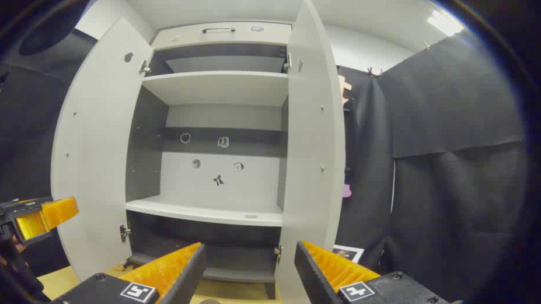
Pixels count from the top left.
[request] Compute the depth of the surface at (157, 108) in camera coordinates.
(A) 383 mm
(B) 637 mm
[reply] (B) 637 mm
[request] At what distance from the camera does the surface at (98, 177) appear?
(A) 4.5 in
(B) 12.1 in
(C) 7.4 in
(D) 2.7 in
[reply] (B) 12.1 in
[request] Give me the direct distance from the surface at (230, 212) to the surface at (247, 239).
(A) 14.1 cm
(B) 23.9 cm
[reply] (B) 23.9 cm
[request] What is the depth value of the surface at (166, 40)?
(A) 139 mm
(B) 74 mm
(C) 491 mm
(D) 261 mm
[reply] (C) 491 mm
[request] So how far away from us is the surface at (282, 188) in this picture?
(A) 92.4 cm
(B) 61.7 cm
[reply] (B) 61.7 cm
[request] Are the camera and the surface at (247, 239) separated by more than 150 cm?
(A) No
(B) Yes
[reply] (A) No
